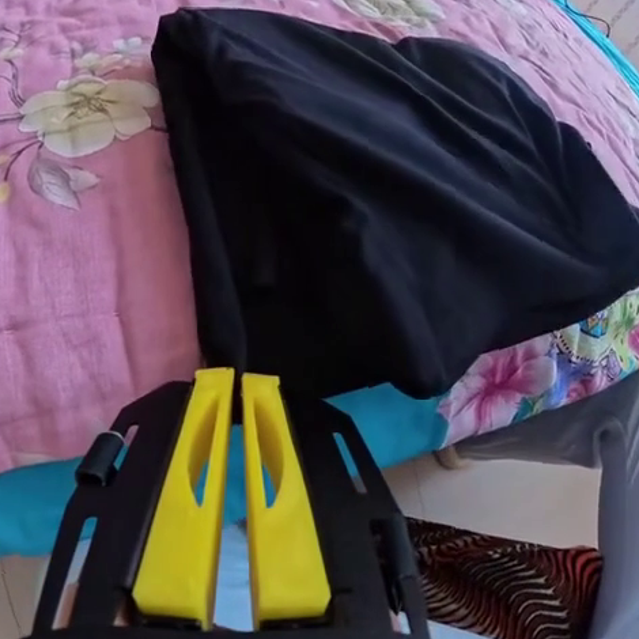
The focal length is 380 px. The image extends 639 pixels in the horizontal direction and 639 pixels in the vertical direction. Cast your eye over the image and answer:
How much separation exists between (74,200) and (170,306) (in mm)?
107

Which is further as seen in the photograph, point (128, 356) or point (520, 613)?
point (520, 613)

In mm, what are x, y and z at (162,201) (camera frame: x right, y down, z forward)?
(-105, -83, 243)

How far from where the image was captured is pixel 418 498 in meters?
0.857

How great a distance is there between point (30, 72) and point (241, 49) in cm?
20.0

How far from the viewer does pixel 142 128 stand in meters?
0.256

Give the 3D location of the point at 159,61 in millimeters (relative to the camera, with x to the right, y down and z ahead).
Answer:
(-125, -227, 271)

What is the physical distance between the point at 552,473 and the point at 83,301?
129.5cm

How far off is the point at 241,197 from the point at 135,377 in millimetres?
139

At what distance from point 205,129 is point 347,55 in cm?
14.8

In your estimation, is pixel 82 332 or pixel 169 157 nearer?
pixel 82 332

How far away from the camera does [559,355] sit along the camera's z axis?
0.363 m

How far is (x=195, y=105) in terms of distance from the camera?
0.856 ft

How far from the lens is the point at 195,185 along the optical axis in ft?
0.788

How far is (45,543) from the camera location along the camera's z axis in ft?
0.620

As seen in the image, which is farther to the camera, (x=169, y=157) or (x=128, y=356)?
(x=169, y=157)

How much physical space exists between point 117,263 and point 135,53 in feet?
0.742

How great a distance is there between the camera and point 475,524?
89.1 centimetres

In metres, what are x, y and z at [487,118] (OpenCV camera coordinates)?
(0.160, -0.185, 0.318)

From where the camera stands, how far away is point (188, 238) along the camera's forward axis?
242 millimetres

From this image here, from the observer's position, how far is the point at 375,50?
1.039 feet
